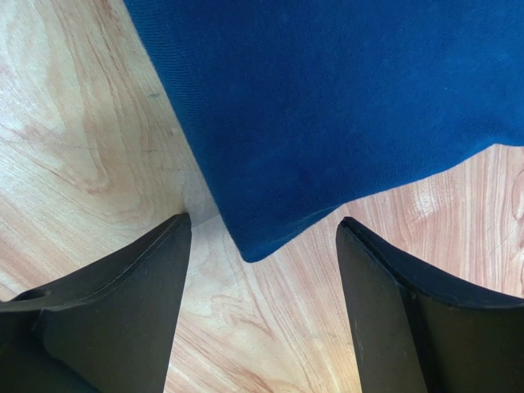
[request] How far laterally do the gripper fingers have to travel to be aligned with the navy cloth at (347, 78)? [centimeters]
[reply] 2.7 centimetres right
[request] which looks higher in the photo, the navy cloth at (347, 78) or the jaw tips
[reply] the navy cloth at (347, 78)
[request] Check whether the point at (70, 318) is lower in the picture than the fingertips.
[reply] yes
